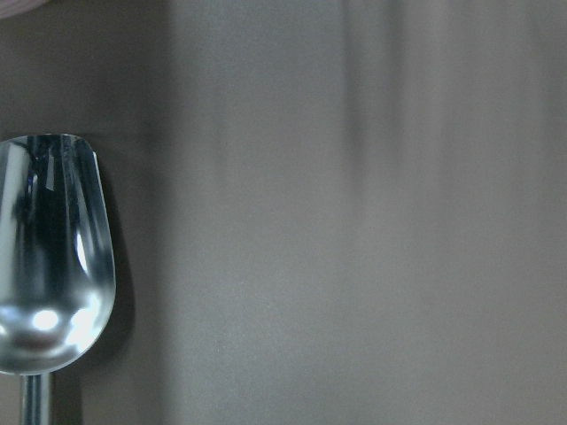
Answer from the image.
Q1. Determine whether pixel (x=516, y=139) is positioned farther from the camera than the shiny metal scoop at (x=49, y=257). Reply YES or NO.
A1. YES

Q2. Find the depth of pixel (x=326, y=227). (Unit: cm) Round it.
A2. 29 centimeters

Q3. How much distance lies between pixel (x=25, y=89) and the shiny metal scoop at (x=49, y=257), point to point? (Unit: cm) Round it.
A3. 11 centimeters

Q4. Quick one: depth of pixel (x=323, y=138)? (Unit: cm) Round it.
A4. 29 centimeters

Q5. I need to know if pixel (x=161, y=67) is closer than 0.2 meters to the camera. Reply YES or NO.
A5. NO

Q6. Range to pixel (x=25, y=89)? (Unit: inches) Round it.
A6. 11 inches

